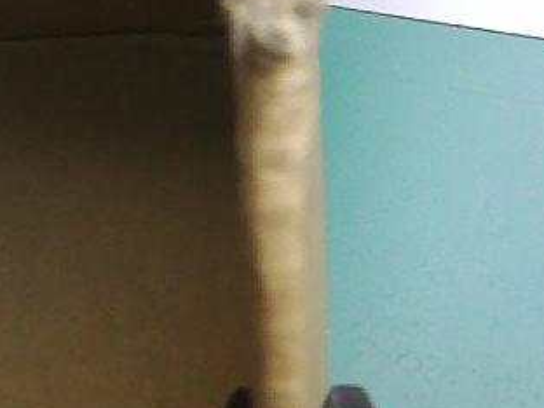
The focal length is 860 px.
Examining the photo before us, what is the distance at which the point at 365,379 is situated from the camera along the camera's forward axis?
43.4 cm

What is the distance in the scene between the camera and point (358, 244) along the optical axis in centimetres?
47.9

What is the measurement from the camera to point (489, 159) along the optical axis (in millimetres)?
505

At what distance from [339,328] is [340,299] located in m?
0.018

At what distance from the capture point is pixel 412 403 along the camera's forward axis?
0.425 m

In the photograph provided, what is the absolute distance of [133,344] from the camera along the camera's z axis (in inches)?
6.57

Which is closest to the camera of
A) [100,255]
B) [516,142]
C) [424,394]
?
[100,255]

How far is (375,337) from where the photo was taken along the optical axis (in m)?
0.446

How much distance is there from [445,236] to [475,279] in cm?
3.1

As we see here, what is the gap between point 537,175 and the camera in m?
0.496

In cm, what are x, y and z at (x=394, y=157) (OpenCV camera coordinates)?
(7.3, -2.8, 51.2)

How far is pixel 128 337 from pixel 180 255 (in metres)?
0.019

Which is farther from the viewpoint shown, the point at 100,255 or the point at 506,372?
the point at 506,372

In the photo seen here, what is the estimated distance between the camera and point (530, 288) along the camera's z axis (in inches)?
17.94

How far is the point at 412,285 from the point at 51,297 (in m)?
0.317

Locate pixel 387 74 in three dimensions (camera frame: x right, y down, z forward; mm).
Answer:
(74, -83, 551)

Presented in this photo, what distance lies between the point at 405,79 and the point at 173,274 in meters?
0.404

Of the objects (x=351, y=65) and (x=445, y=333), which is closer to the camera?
(x=445, y=333)

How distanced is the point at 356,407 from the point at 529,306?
0.363 m

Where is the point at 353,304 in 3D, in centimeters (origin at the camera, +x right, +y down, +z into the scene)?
(4.3, 5.4, 45.8)

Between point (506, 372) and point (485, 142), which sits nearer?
point (506, 372)

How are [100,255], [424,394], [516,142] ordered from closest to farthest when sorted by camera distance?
[100,255], [424,394], [516,142]

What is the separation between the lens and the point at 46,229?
17.1 centimetres
